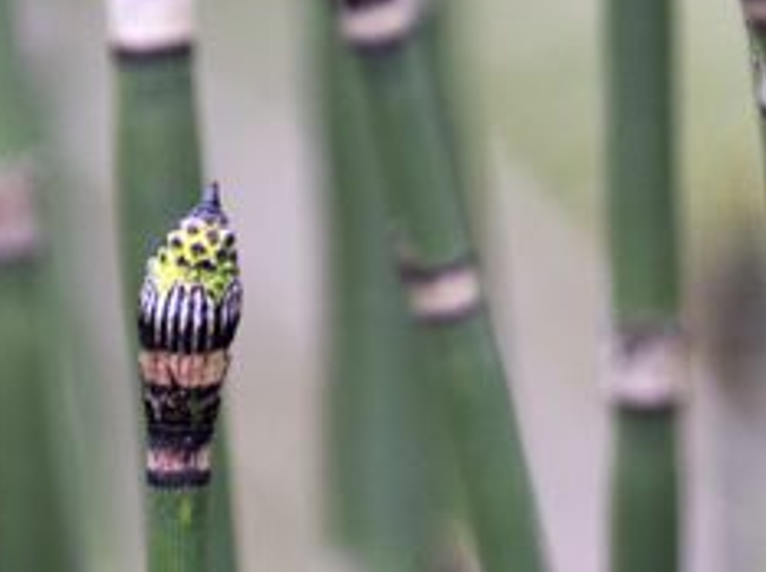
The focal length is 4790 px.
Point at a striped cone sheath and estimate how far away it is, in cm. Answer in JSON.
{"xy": [189, 343], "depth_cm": 38.8}
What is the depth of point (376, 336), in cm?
62.9
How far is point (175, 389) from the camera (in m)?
0.389
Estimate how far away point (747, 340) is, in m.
0.657
